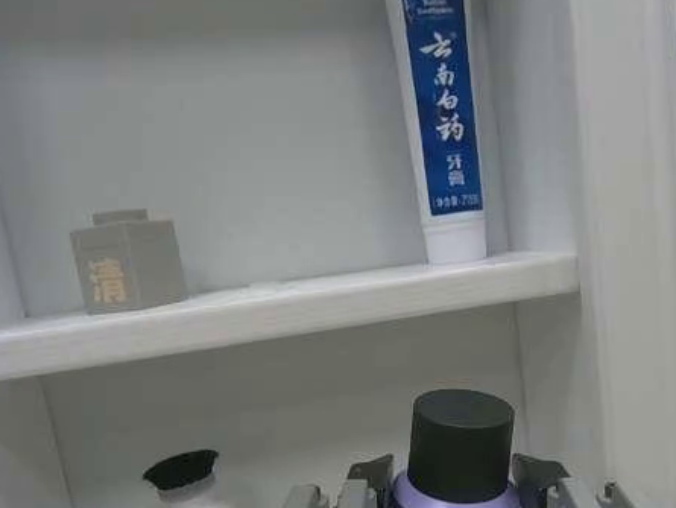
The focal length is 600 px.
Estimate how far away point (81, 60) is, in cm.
30.9
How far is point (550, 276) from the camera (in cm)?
28.8
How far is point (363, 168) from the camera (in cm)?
35.3
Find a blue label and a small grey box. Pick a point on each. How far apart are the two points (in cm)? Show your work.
Blue label: at (433, 9), depth ≈ 30.0 cm
Small grey box: at (126, 254), depth ≈ 26.3 cm
Gap across the image ≈ 18.7 cm
Depth gap = 30.0 − 26.3 = 3.7 cm
Distance = √(gap across the image² + depth gap²) = √(18.7² + 3.7²) = 19.1 cm
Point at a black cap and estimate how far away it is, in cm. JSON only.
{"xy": [181, 470], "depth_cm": 29.4}
